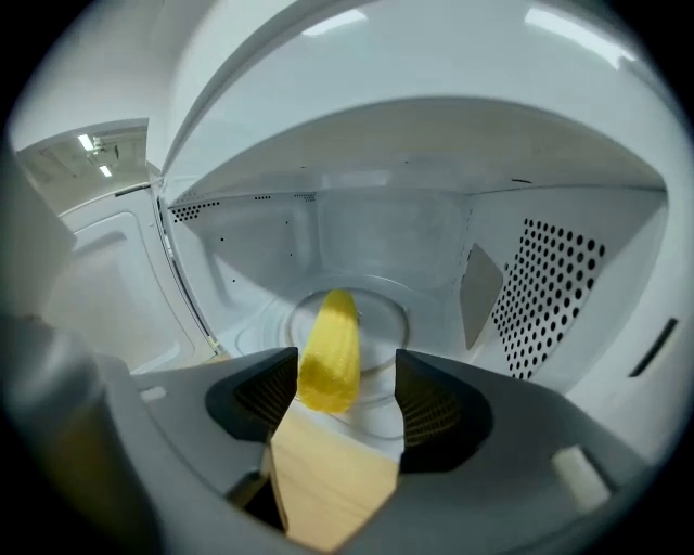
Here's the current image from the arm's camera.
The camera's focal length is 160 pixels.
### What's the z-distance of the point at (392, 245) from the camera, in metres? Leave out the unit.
0.299

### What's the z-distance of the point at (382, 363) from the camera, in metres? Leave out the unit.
0.171

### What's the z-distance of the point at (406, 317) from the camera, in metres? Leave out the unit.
0.233

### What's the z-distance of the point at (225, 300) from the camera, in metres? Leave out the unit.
0.201

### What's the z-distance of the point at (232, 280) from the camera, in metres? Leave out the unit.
0.218

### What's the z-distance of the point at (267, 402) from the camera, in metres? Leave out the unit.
0.056

